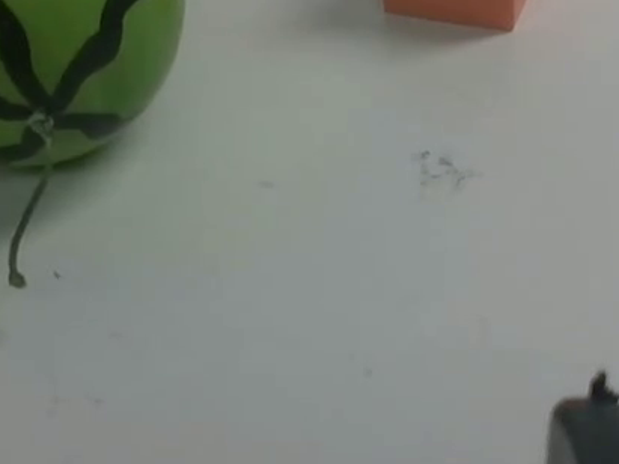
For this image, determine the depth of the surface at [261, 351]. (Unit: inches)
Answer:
The depth is 10.8 inches.
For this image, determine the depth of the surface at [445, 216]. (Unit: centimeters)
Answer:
Roughly 29.1 centimeters.
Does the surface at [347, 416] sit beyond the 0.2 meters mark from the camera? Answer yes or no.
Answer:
Yes
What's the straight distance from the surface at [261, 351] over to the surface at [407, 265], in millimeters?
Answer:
Around 36 millimeters.
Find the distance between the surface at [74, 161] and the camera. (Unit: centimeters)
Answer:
Its depth is about 31.9 centimeters.
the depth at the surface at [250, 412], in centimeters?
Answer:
26.4 centimeters or so.
